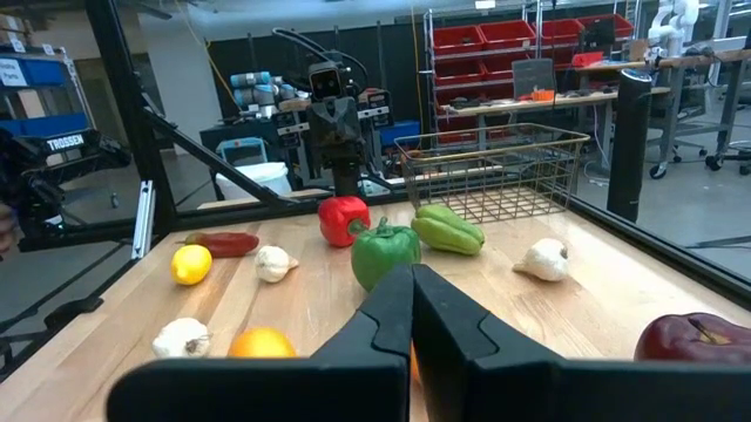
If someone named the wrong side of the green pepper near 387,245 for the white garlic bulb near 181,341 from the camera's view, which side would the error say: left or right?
Right.

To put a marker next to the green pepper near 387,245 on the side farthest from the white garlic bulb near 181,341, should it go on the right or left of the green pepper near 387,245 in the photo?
Right.

